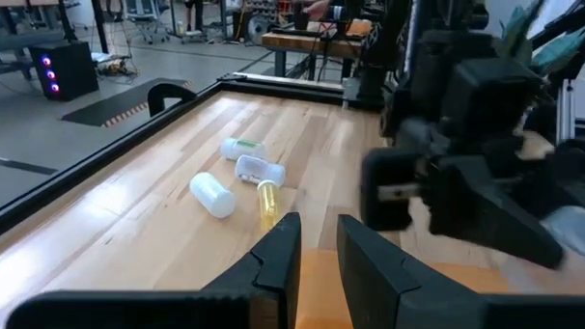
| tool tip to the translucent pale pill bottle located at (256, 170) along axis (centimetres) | 32.6 |
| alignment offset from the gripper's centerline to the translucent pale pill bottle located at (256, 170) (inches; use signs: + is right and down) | [-2.5, 3.5] |
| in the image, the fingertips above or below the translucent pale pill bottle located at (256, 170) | below |
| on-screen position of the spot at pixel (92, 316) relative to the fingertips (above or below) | below |
